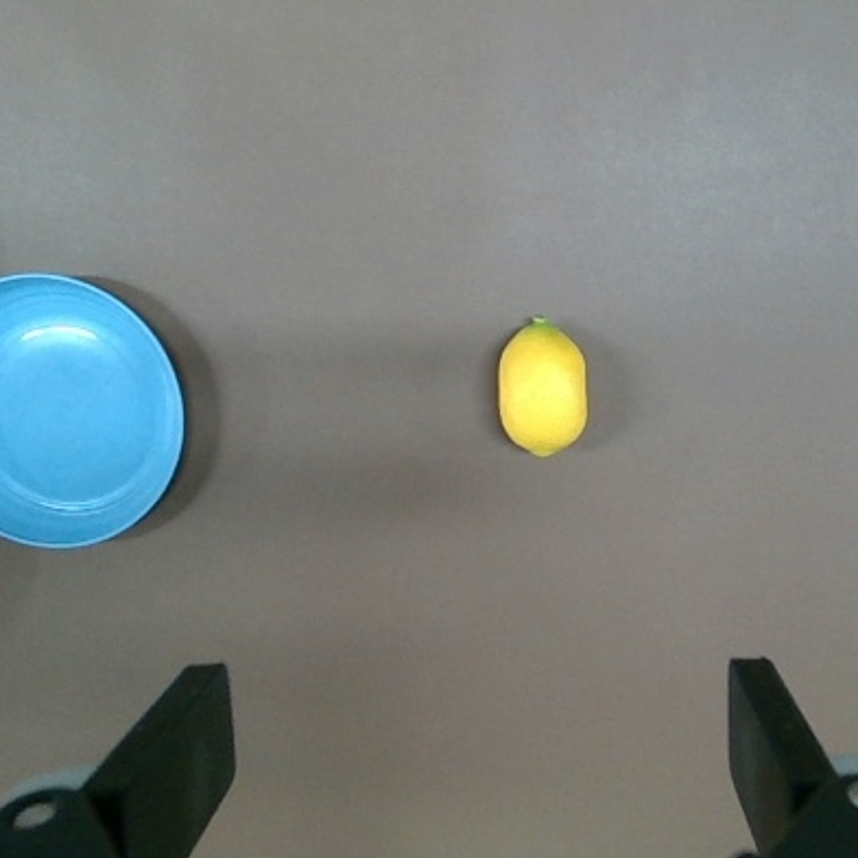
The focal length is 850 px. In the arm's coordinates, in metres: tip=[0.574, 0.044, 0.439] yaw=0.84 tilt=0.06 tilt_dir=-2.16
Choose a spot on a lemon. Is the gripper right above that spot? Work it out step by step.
Lemon: pixel (540, 363)
Where the gripper would land: (550, 386)
Gap right in the picture ≈ -0.006 m
Gap up in the picture ≈ 0.015 m
Picture right, in the arm's axes = (cos(yaw), sin(yaw)) = (cos(0.84), sin(0.84)) = (0.667, 0.745)
Picture up, in the arm's axes = (-sin(yaw), cos(yaw)) = (-0.745, 0.667)
Move = gap right × picture right + gap up × picture up = -0.006 × (0.667, 0.745) + 0.015 × (-0.745, 0.667) = (-0.015, 0.006) m
Target = tip + move = (0.574, 0.044) + (-0.015, 0.006) = (0.559, 0.050) m
Length of the move = √((-0.015)² + 0.006²) = 0.016 m
Lined up (within 0.02 m)? 0.016 < 0.02, so yes
